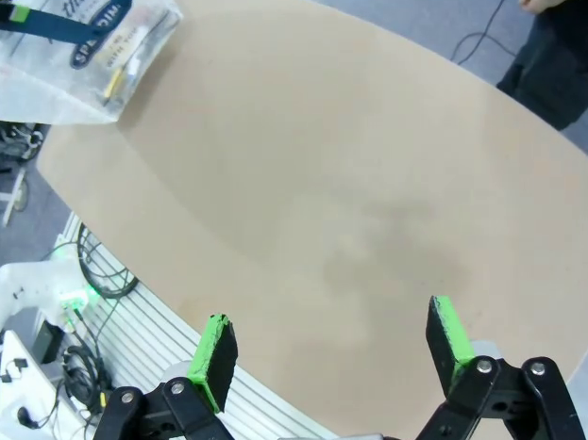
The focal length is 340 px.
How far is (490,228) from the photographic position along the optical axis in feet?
1.506

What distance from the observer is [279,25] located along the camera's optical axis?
1.818 feet

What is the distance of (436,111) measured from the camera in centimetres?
48.6

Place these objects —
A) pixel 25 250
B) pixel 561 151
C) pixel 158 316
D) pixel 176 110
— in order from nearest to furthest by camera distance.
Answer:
1. pixel 561 151
2. pixel 176 110
3. pixel 158 316
4. pixel 25 250

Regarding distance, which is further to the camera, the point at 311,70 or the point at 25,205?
the point at 25,205

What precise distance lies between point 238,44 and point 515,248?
58.3cm

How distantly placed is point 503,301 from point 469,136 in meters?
0.260

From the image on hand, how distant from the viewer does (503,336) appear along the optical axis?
442 millimetres

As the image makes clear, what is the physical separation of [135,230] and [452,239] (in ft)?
1.756

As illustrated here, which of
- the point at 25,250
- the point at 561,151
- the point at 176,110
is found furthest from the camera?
the point at 25,250

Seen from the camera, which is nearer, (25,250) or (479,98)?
(479,98)

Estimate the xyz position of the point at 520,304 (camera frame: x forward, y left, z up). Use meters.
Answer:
(0.440, -0.350, -0.130)

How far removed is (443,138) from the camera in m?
0.482

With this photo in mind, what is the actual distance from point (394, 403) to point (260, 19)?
2.311 feet

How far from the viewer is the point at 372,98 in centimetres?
51.0

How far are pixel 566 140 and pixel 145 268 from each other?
763 mm

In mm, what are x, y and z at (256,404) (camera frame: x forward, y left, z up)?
(649, 80, -389)

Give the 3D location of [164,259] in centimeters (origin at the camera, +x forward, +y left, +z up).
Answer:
(56.6, 22.4, -6.8)

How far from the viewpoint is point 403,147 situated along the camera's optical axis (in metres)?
0.495

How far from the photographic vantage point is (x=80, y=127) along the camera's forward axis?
633 millimetres

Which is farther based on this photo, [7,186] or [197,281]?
[7,186]

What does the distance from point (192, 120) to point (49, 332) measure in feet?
2.261

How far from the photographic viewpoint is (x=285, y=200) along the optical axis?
1.733 ft
